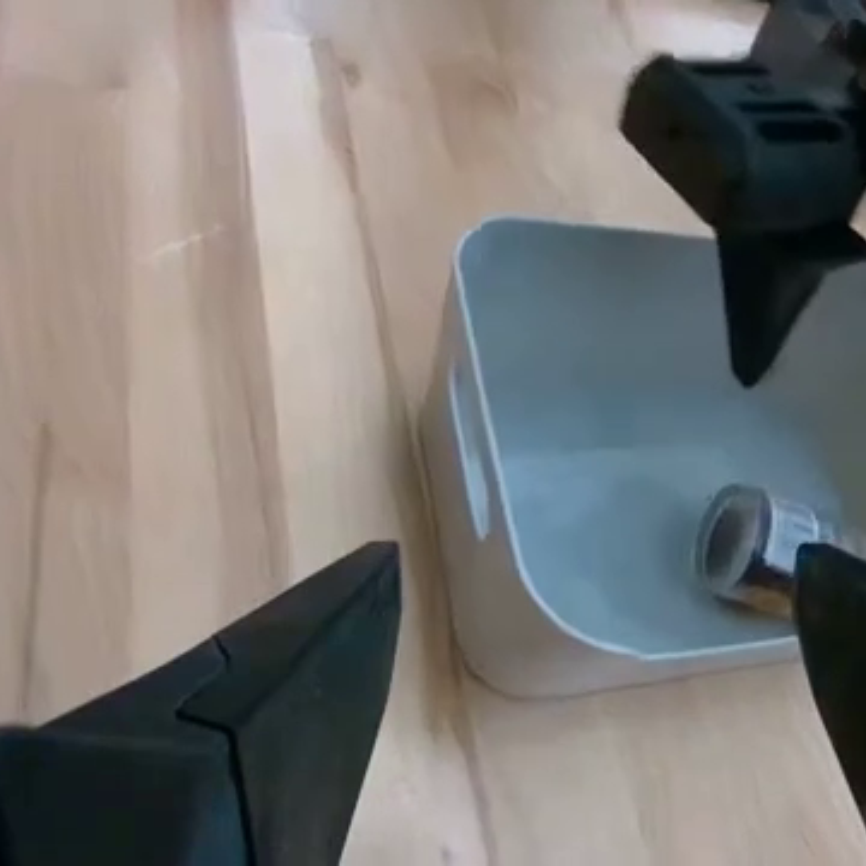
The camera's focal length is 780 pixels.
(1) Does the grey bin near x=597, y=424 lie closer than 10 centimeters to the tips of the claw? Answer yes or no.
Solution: no
